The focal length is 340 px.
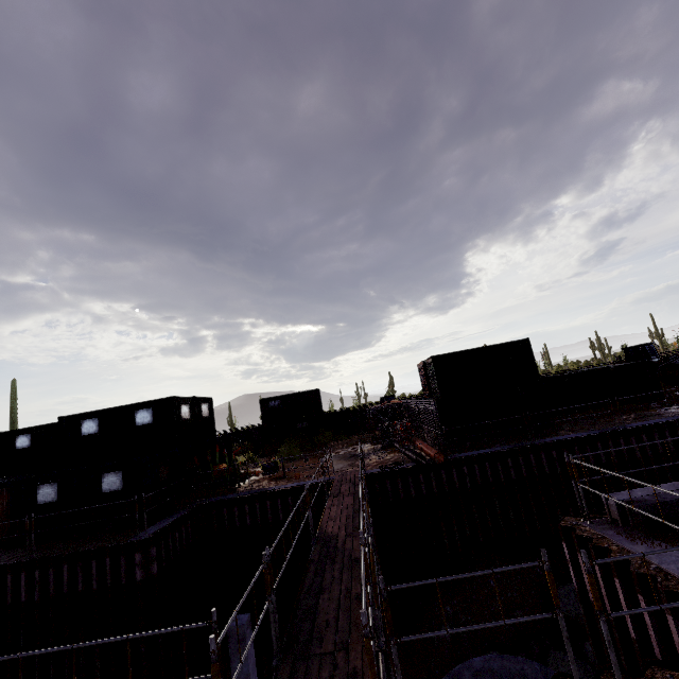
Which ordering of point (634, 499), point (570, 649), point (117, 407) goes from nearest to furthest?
point (570, 649) < point (634, 499) < point (117, 407)

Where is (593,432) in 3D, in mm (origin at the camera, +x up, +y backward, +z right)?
(-4290, -15688, 11741)

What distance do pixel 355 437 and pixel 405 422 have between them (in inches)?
396

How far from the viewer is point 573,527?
707cm

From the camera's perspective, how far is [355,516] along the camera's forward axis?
396 inches

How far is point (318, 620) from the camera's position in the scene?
5465 millimetres

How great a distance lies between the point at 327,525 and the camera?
32.0ft

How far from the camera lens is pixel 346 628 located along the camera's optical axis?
514cm

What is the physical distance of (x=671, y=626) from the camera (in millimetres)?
4801

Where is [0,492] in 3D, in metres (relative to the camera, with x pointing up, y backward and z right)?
(-6.59, -14.59, -14.57)

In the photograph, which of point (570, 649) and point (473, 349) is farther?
point (473, 349)

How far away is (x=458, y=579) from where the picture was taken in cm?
1420

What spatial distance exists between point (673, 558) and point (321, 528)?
24.1ft

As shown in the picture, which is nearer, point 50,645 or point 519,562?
point 50,645

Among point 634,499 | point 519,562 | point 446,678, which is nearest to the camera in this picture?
point 634,499

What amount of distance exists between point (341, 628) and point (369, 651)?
8.35 feet

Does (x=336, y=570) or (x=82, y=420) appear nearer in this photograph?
(x=336, y=570)

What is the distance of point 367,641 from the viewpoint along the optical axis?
3148mm

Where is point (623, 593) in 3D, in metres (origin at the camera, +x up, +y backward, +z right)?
(-4.26, -5.69, 4.76)

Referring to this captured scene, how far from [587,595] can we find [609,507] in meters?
1.83

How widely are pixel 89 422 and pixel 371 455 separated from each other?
15212mm

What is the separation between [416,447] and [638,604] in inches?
587

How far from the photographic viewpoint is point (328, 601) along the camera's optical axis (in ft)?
19.5
